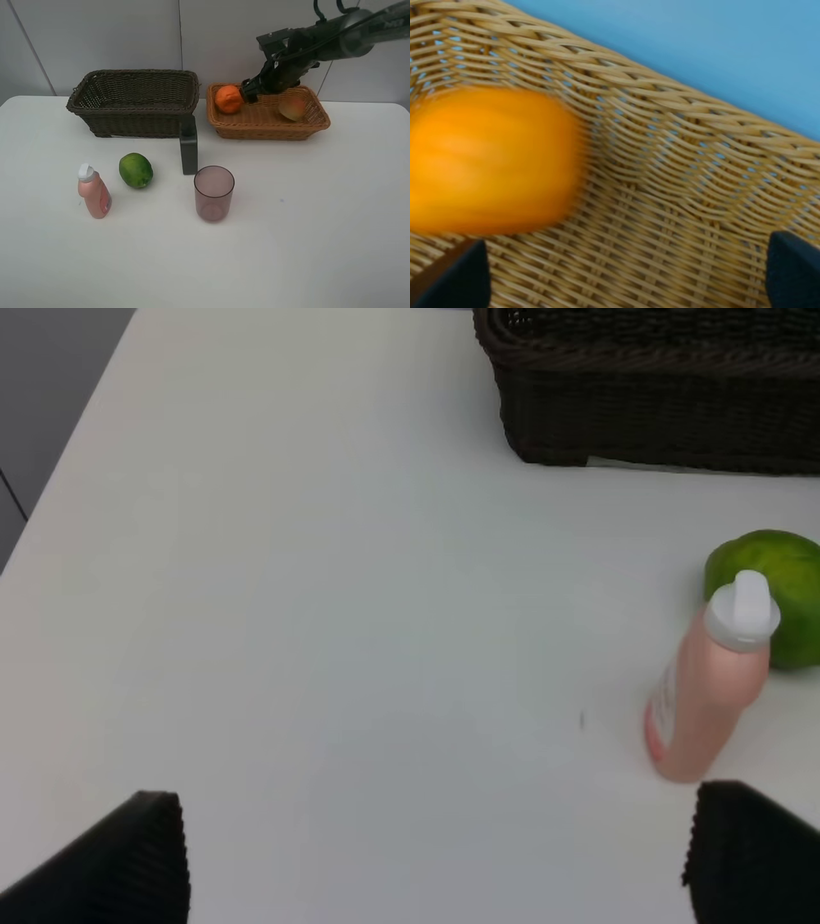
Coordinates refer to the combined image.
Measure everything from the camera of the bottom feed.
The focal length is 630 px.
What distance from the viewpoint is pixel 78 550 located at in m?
0.473

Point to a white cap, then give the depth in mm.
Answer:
(745, 611), 285 mm

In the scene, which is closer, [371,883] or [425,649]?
[371,883]

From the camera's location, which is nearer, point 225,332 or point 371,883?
point 371,883

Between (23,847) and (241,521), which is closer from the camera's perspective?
(23,847)

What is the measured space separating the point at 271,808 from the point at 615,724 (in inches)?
8.11

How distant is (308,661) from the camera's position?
411mm

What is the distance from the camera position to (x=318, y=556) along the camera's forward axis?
461 mm

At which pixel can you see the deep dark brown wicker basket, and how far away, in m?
(654,399), 0.437 m

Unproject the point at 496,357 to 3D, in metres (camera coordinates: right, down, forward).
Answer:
(0.058, -0.151, 0.416)

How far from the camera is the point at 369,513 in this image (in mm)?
483

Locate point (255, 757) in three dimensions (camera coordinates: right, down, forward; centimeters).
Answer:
(-9.0, 10.0, 37.6)

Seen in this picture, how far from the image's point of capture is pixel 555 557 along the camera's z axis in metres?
0.452

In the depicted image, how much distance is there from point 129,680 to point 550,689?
267mm

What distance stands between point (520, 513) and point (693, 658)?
200 mm

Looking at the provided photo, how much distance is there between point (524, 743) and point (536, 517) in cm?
17.8

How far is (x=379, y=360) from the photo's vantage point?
1.942 ft

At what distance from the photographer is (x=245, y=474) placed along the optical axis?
1.681 feet

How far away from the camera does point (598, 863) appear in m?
0.336
